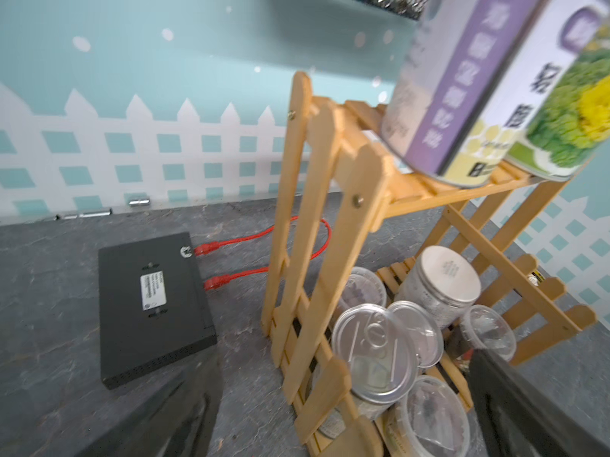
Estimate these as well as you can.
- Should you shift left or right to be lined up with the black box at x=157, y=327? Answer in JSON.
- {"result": "left"}
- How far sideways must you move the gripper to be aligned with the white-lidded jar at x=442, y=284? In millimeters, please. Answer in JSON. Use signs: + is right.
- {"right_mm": 122}
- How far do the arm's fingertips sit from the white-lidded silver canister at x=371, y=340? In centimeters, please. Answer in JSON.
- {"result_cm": 13.4}
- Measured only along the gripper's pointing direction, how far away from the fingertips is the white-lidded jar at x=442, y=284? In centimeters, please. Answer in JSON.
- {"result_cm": 18.4}
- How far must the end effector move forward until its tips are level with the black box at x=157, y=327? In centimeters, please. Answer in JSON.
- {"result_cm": 13.7}
